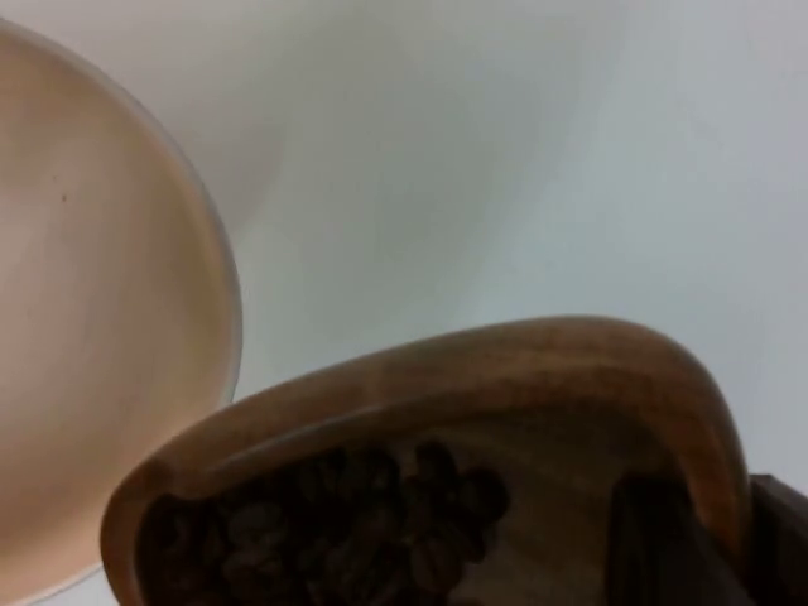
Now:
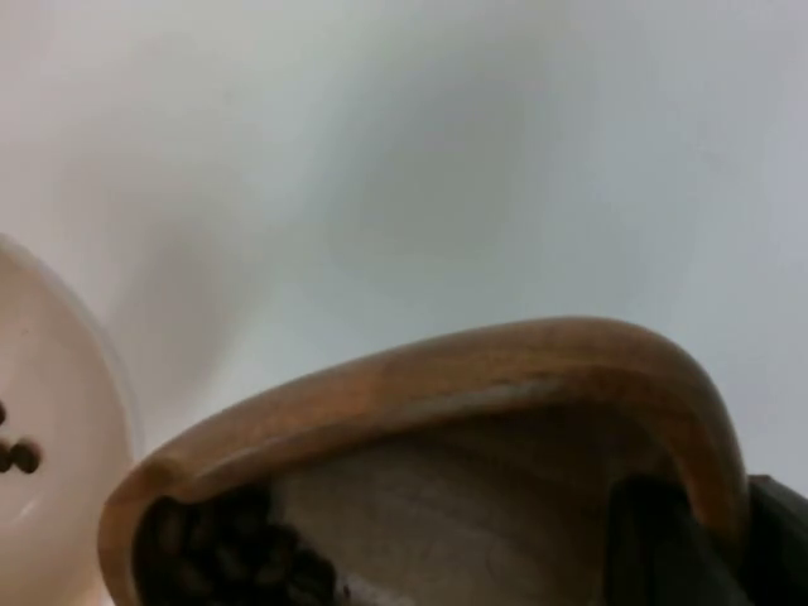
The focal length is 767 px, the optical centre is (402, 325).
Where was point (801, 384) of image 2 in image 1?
[739, 319]
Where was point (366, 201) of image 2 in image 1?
[374, 114]
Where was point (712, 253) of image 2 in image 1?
[676, 197]
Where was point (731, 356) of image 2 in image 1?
[685, 291]
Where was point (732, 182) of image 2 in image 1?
[696, 135]
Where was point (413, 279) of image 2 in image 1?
[415, 196]
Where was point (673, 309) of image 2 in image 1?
[641, 245]
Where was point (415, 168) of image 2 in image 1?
[422, 87]
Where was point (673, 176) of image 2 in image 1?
[648, 123]
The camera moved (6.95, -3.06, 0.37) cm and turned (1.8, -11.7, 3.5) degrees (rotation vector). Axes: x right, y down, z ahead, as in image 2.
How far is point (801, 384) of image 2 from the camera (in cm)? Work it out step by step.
Match in image 1: (739, 319)
Lens distortion: small
Without the rotation = (739, 319) rotated by (-1.8, 11.7, -3.5) degrees = (947, 316)
Parallax in x = 947 − 801 = 146 px
Pixels from centre = 947 − 402 = 545 px
Depth = (focal length × move right − pixels from centre × move ahead) / parallax = (767 × 6.95 − 545 × 0.37) / 146 = (5330.65 − 201.65) / 146 = 5129 / 146 = 35.1 cm
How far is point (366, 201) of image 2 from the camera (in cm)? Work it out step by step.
Match in image 1: (374, 114)
Lens distortion: small
Without the rotation = (374, 114) rotated by (-1.8, 11.7, -3.5) degrees = (519, 135)
Parallax in x = 519 − 366 = 153 px
Pixels from centre = 519 − 402 = 117 px
Depth = (focal length × move right − pixels from centre × move ahead) / parallax = (767 × 6.95 − 117 × 0.37) / 153 = (5330.65 − 43.29) / 153 = 5287.36 / 153 = 34.6 cm
